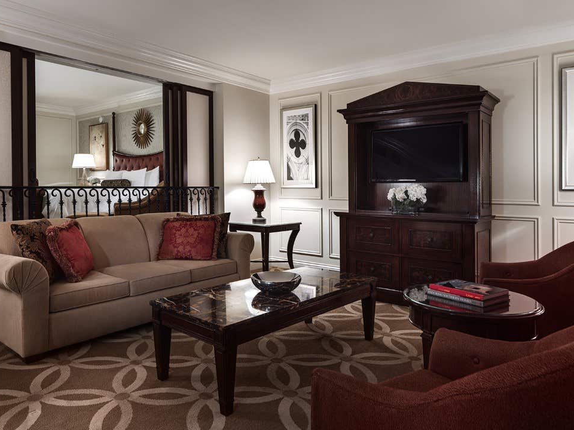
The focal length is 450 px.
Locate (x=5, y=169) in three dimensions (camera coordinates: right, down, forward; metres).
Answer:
(-2.18, -0.35, 3.37)

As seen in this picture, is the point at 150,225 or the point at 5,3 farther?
the point at 150,225

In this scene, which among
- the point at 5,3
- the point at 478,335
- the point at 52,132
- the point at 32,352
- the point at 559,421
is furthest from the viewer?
the point at 52,132

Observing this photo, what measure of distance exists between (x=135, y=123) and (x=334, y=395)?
13.0ft

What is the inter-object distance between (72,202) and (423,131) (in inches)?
129

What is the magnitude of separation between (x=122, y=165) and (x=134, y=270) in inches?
61.1

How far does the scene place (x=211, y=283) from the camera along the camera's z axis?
358cm

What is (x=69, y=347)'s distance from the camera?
2782 mm

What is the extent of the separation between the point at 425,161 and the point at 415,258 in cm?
96

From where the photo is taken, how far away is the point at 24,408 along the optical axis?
1991 millimetres

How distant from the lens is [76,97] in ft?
12.9

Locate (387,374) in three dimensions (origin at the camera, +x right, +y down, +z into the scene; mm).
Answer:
(535, 850, 2406)

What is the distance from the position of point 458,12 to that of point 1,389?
3.92 meters

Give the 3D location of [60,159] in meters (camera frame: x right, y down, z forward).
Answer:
(-1.95, -0.48, 3.77)

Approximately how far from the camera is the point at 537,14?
11.8ft

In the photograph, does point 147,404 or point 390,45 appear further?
point 390,45

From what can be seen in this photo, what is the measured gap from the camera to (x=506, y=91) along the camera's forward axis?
409 cm

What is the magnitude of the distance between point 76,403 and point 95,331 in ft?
2.63

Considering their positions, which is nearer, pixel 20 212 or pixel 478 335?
pixel 478 335

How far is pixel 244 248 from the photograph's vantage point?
3.88m

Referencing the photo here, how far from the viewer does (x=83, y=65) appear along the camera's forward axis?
12.9 ft

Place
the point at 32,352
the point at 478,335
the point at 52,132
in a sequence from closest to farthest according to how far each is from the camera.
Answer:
1. the point at 478,335
2. the point at 32,352
3. the point at 52,132

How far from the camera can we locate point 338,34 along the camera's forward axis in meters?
3.99
